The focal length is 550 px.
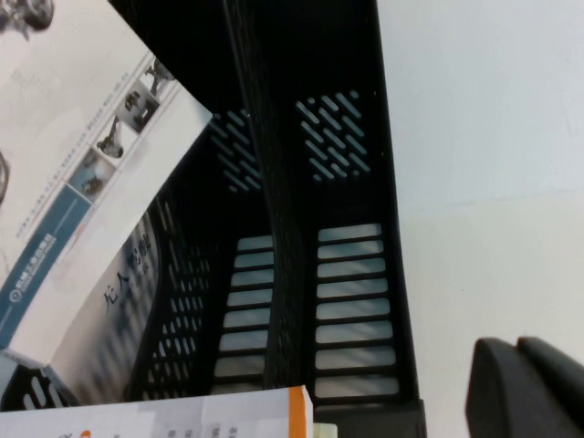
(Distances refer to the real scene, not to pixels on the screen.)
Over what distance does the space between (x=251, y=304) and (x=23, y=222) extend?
0.772ft

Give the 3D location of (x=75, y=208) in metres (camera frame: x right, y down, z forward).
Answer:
(-0.114, -0.012, 0.294)

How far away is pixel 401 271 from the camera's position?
355mm

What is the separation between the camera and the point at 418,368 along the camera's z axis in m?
0.396

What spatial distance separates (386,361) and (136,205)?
210 millimetres

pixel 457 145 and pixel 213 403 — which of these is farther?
pixel 457 145

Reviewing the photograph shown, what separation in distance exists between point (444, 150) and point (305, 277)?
0.163 meters

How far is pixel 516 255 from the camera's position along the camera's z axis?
454 millimetres

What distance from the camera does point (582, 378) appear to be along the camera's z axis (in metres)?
0.095

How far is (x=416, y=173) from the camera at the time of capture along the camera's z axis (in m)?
0.495

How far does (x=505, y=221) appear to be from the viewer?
19.03 inches

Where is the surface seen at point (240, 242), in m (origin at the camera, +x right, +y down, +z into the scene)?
(-0.048, 0.011, 0.529)

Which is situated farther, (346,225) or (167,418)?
(346,225)

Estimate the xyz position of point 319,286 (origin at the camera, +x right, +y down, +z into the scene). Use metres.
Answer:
(0.025, 0.048, 0.470)

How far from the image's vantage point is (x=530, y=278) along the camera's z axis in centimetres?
43.4

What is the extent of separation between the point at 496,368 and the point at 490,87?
0.387m

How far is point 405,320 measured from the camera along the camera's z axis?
346 mm

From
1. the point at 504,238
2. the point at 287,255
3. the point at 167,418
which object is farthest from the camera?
the point at 504,238

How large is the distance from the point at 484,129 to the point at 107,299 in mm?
325

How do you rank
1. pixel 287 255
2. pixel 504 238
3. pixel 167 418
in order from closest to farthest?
pixel 167 418
pixel 287 255
pixel 504 238

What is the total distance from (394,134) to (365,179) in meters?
0.046

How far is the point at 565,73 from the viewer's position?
0.427 m

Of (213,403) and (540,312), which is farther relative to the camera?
(540,312)
